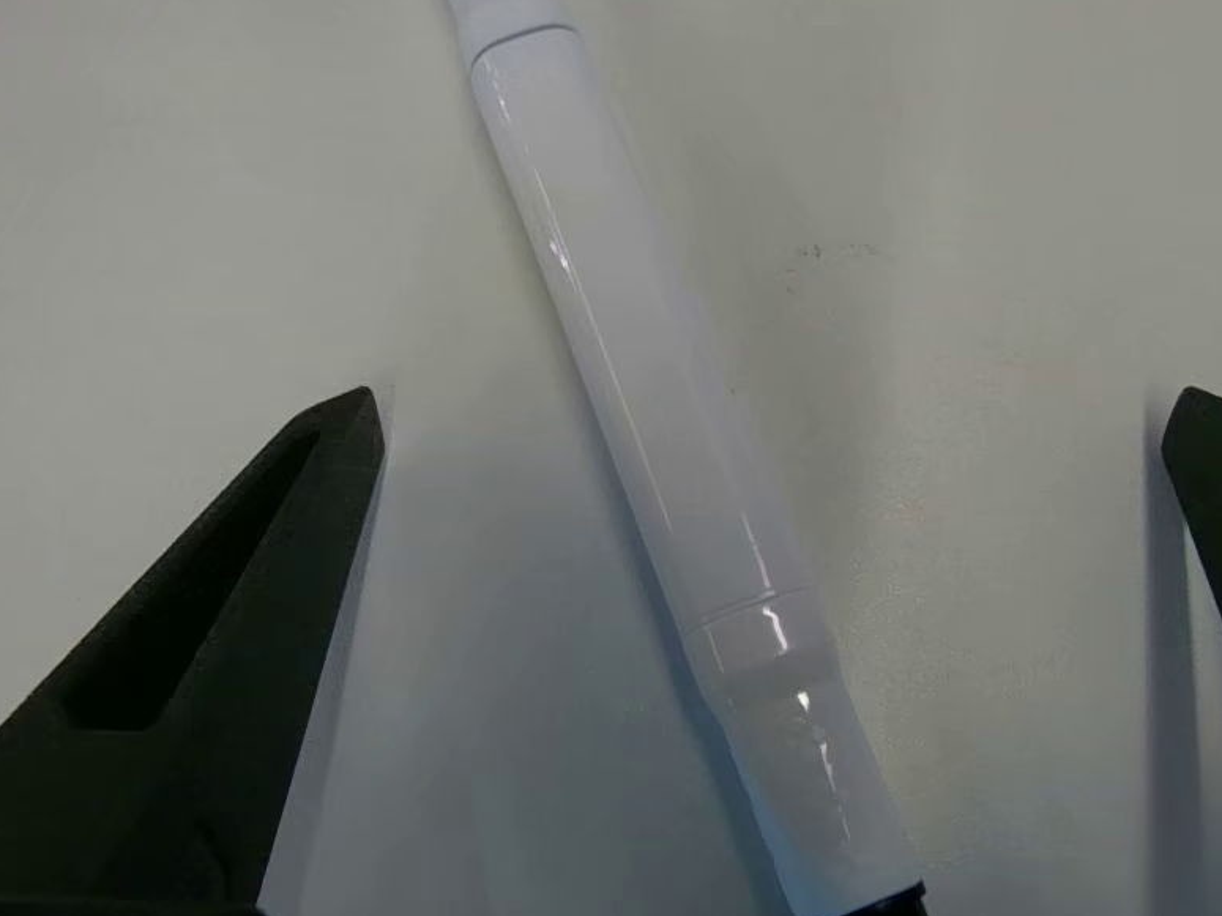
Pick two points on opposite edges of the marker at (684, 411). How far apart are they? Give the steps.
Real size ≈ 1.6 cm
Edge pixels: (606, 441), (727, 396)
Apparent size = √((727 − 606)² + (441 − 396)²) = 129 px
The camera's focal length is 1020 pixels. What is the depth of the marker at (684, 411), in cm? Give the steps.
Depth = focal length × real size / apparent size = 1020 × 1.6 / 129 = 12.7 cm
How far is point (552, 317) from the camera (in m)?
0.14
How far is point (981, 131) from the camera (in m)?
0.16
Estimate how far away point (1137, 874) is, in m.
0.12
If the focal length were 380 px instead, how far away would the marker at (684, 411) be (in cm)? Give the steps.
Depth = focal length × real size / apparent size = 380 × 1.6 / 129 = 4.7 cm
